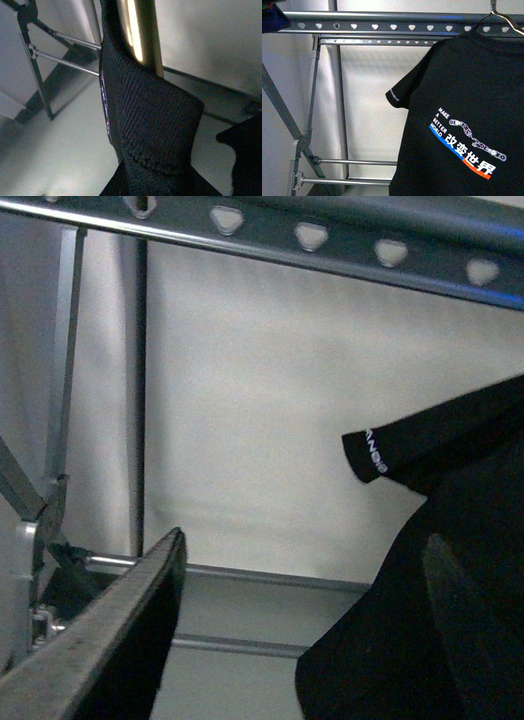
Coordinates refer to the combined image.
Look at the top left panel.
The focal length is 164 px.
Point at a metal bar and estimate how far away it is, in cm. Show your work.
Position in the image: (141, 33)
Endpoints: (124, 41), (158, 36)
Apparent size = √((158 - 124)² + (41 - 36)²) = 34 px
True size ≈ 1.7 cm
Depth = focal length × true size / apparent size = 164 × 1.7 / 34 = 8.2 cm
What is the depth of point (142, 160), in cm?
6.3
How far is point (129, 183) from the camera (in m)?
0.06
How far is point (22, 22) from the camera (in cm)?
76.9
